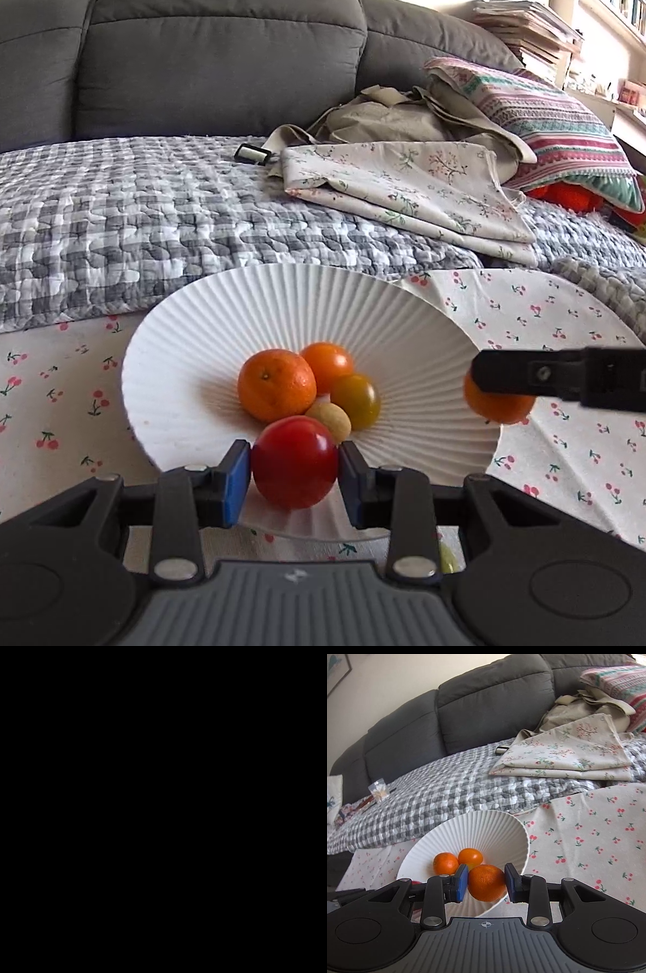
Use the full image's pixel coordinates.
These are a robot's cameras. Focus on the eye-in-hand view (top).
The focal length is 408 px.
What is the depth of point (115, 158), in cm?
50.1
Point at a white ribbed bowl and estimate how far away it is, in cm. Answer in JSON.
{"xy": [192, 337], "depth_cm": 24.6}
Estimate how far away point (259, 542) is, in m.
0.177
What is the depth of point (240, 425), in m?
0.219
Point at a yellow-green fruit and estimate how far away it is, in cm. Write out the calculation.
Pixel: (356, 401)
Edges: (340, 378), (375, 423)
Size in the image = √((375 − 340)² + (423 − 378)²) = 57 px
Actual size ≈ 3.3 cm
Distance from the camera = focal length × actual size ÷ size in the image = 408 × 3.3 ÷ 57 = 23.6 cm
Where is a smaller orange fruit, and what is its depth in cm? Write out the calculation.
Pixel: (328, 360)
Edges: (319, 342), (336, 381)
Size in the image = √((336 − 319)² + (381 − 342)²) = 43 px
Actual size ≈ 2.7 cm
Distance from the camera = focal length × actual size ÷ size in the image = 408 × 2.7 ÷ 43 = 25.6 cm
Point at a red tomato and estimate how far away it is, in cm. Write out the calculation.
Pixel: (295, 461)
Edges: (294, 416), (294, 510)
Size in the image = 510 − 416 = 94 px
Actual size ≈ 3.5 cm
Distance from the camera = focal length × actual size ÷ size in the image = 408 × 3.5 ÷ 94 = 15.2 cm
